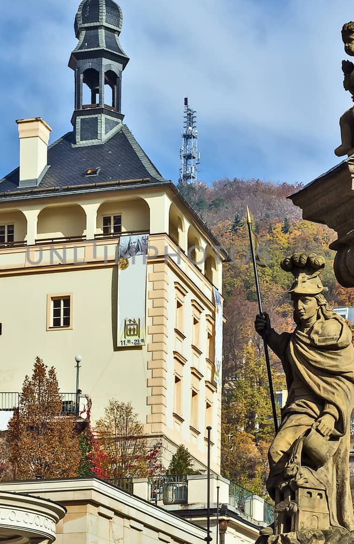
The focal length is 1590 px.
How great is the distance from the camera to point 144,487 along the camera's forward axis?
6012 cm

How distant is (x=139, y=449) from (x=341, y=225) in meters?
63.0

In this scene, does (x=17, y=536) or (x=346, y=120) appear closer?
(x=346, y=120)

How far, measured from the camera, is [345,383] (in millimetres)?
11411

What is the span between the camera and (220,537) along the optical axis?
192ft

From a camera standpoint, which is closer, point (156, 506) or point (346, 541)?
point (346, 541)

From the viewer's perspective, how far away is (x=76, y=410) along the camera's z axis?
75571mm

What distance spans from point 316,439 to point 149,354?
67535 millimetres

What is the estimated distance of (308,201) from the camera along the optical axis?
41.2 ft

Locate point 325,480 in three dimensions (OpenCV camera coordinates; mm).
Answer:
(1028, 1445, 11048)

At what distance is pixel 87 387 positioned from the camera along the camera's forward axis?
258 feet

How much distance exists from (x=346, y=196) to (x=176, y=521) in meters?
44.5

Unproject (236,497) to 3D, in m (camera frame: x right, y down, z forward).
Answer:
(2.42, 9.09, 64.36)

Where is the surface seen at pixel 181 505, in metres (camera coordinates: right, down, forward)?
(0.16, 9.06, 61.91)

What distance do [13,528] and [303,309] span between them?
109ft

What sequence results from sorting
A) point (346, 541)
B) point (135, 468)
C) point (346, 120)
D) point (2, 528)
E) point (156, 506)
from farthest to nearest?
point (135, 468) > point (156, 506) > point (2, 528) > point (346, 120) > point (346, 541)

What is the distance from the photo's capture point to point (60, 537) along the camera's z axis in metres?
48.6

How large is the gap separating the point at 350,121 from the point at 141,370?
65948 mm

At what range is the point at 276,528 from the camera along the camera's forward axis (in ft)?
35.7

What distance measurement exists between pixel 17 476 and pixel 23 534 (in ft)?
70.6

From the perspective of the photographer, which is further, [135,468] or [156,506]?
[135,468]

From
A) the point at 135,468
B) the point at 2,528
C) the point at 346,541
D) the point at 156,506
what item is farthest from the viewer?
the point at 135,468

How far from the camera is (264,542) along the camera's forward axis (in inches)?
428
